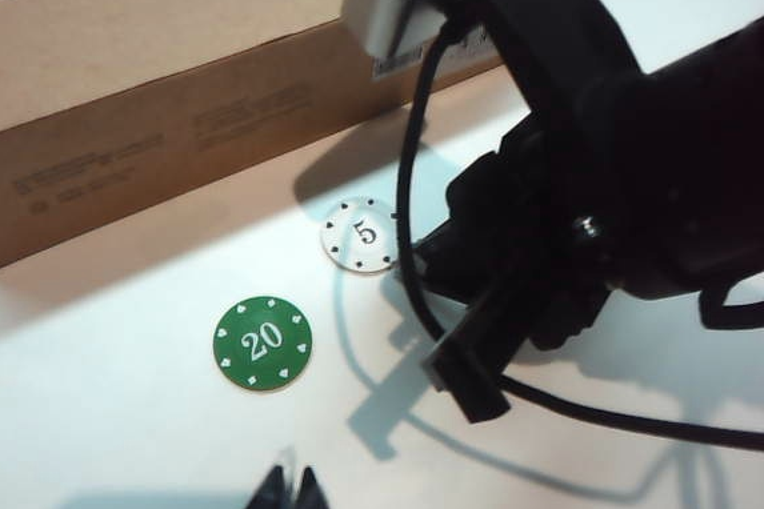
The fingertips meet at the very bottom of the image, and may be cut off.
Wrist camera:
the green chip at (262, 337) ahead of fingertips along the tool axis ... 12.7 cm.
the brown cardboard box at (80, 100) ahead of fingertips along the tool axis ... 13.7 cm.
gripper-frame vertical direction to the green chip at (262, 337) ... Down.
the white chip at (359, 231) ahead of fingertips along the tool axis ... 17.3 cm.
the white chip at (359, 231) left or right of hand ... Right.
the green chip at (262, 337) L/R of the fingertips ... Left.
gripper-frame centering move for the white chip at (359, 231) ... Right: 1.2 cm / down: 4.3 cm.
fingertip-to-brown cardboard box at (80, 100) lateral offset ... Left: 8.2 cm.
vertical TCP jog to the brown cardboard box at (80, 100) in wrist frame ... Up: 2.4 cm.
